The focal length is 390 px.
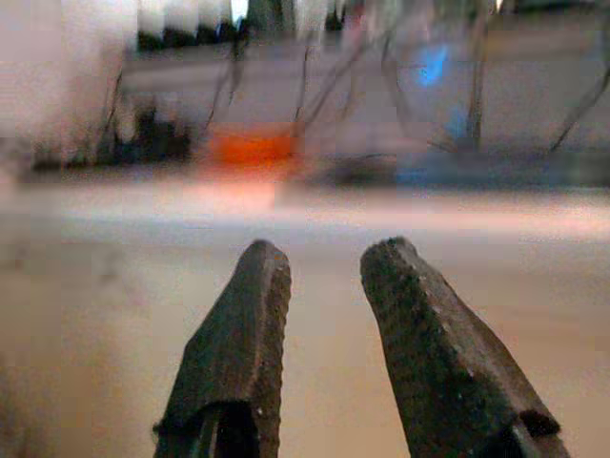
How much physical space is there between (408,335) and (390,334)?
0.01 metres

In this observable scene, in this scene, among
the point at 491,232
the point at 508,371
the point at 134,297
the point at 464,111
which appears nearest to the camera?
the point at 508,371

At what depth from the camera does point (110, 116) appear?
891mm

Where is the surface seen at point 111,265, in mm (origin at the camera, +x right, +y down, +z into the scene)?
(-279, 59, 555)

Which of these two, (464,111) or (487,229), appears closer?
(487,229)

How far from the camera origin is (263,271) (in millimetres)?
83

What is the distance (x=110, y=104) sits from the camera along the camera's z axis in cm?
89.4

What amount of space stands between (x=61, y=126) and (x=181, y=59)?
0.981 ft

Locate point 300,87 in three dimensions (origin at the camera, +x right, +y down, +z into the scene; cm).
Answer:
(-1.0, -29.3, 82.6)

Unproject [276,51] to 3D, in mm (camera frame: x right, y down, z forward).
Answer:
(-61, -370, 823)

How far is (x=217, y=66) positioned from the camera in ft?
2.86

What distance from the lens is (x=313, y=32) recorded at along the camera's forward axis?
2.593 ft

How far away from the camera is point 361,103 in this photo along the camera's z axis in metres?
0.80

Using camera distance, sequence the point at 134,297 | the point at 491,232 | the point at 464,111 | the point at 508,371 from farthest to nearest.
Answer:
1. the point at 464,111
2. the point at 134,297
3. the point at 491,232
4. the point at 508,371

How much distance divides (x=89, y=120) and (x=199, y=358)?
95.4 centimetres

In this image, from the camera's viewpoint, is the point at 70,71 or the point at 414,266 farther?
the point at 70,71

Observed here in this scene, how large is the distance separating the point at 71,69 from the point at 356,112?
61.9 cm

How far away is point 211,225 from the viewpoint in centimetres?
45.9

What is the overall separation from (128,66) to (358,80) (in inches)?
22.48

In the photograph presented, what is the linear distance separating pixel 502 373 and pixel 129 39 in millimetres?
1078

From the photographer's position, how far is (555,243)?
319mm

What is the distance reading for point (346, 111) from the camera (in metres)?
0.81

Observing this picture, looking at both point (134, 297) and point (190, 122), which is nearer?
point (134, 297)
